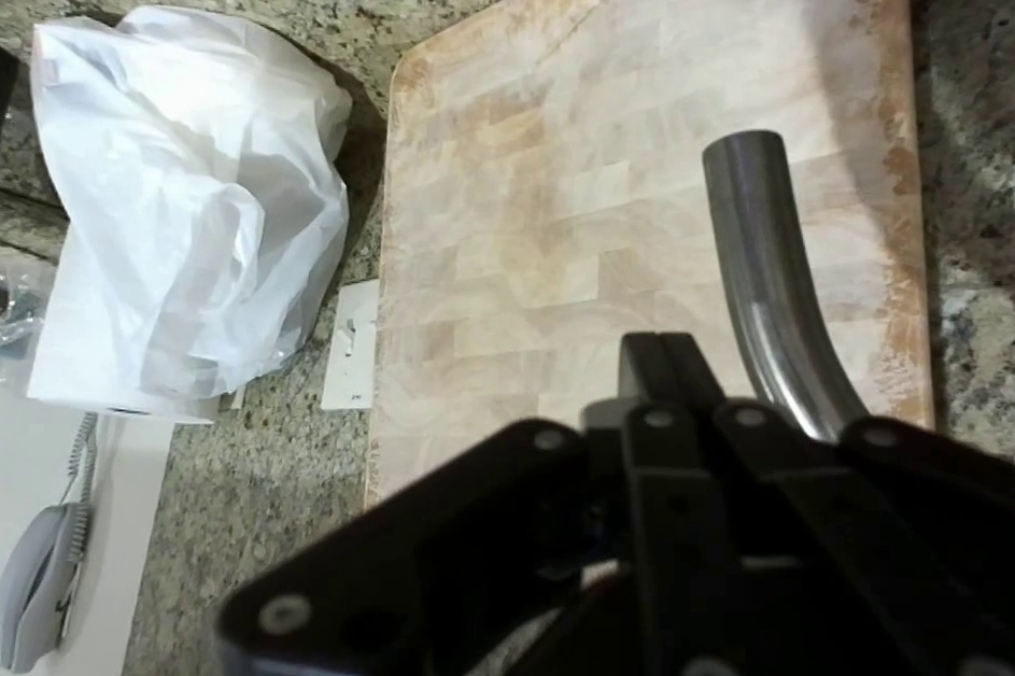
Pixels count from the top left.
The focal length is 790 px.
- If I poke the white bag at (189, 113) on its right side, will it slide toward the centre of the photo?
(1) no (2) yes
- 1
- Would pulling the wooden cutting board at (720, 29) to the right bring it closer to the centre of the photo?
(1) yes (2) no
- 2
